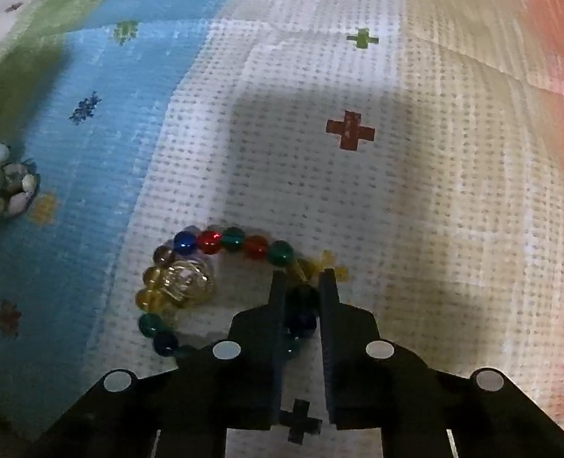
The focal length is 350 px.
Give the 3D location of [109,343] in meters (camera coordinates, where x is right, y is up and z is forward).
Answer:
(-0.069, -0.046, 0.124)

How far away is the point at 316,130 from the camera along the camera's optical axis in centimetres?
14.1

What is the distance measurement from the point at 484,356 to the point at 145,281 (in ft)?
0.432

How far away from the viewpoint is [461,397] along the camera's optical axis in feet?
0.219

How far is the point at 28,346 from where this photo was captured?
12.5 centimetres

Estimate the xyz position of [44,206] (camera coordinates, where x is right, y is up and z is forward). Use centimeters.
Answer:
(-11.8, 0.8, 14.6)

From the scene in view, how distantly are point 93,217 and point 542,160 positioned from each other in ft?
0.675

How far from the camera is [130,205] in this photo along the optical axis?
14.1 centimetres

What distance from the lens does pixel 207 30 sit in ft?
0.557

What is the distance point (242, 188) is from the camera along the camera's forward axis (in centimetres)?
13.7

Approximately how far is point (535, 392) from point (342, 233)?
105 millimetres

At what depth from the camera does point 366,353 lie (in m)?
0.078

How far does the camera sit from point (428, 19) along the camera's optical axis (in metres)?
0.160

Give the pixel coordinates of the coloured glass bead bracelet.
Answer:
[218,247]

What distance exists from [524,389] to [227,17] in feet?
0.764

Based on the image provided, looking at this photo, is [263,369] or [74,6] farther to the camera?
[74,6]

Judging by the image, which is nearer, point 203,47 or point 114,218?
point 114,218

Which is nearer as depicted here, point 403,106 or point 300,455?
point 300,455
